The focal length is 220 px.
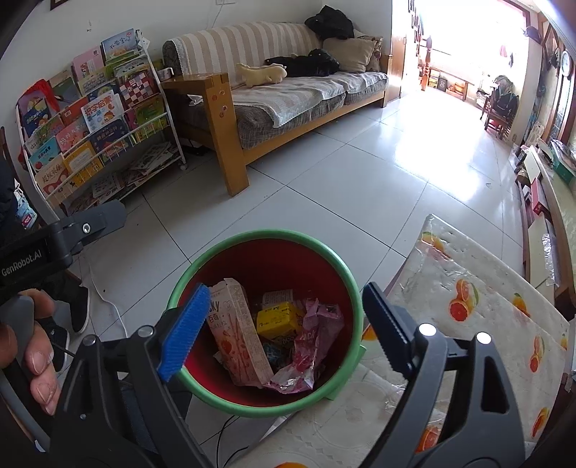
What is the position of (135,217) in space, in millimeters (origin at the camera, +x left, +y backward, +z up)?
(835, -1024, 44)

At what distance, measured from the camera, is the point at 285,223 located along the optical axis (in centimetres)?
94.2

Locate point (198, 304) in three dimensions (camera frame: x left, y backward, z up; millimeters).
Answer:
(44, -100, -39)

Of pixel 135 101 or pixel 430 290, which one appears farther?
pixel 135 101

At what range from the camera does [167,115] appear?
1.010 m

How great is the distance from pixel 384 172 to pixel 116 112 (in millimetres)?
1538

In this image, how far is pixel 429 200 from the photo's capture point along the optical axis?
39.30 inches

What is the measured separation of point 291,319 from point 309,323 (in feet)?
0.078

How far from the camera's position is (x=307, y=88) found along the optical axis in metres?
1.052

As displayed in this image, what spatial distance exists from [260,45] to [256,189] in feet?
3.557

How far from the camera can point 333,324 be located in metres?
0.260

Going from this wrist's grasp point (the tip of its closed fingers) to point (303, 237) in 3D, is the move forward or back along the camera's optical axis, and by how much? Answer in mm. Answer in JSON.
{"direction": "forward", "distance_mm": 165}

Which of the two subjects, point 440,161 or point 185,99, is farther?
point 440,161

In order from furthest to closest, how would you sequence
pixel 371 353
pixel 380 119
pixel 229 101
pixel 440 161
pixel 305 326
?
1. pixel 380 119
2. pixel 440 161
3. pixel 229 101
4. pixel 305 326
5. pixel 371 353

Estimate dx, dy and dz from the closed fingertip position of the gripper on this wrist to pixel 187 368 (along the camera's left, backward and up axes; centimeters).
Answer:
(11.2, -6.3, -12.4)

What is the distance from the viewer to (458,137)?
1551mm

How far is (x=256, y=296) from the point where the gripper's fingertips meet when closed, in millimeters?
286

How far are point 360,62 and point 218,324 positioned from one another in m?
2.045

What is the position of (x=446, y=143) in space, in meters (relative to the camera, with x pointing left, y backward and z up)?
(-1.372, -1.437, 0.703)

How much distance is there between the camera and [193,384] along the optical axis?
0.172 metres

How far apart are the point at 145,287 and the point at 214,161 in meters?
0.862

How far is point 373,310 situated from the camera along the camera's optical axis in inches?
3.68

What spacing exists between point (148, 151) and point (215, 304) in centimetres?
141.7

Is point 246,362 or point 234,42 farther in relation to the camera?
point 234,42

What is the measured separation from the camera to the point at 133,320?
0.658m

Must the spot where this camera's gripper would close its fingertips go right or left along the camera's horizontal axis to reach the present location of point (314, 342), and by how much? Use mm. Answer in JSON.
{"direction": "right", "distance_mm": 36}

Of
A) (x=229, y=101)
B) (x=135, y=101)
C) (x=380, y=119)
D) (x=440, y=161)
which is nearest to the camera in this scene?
(x=229, y=101)
